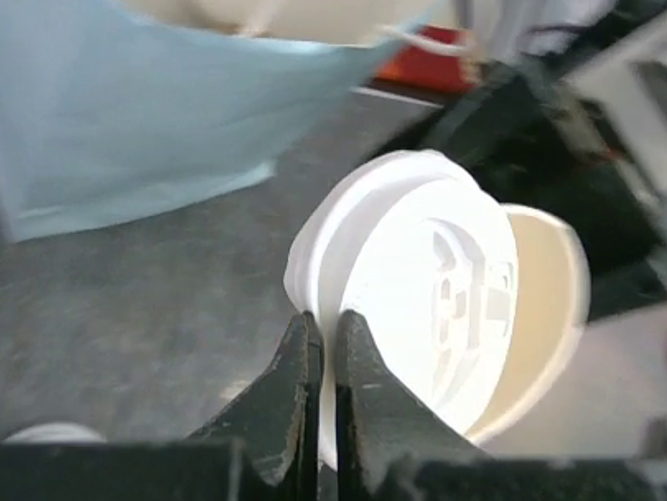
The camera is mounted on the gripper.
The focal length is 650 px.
Input: Does the spot at [407, 256] lie farther from the camera than the spot at [139, 243]?
1) No 2) Yes
Output: 1) No
Input: Work out how far the spot at [247, 248] is from the camera's viewpoint.
1) 52.2 cm 2) 97.6 cm
Output: 1) 52.2 cm
Input: which of the spot at [379, 191] and the spot at [503, 332] does the camera see from farther away
1) the spot at [503, 332] 2) the spot at [379, 191]
Output: 1) the spot at [503, 332]
Input: As seen in the photo, which lies farther from the camera: the spot at [23, 419] or the spot at [494, 269]?
1) the spot at [23, 419] 2) the spot at [494, 269]
Output: 1) the spot at [23, 419]
Input: Measure how far the spot at [494, 269] and the spot at [407, 256] are from each other.
1) 6.6 cm 2) 3.1 cm 3) 1.5 cm 4) 0.7 cm
Output: 2) 3.1 cm
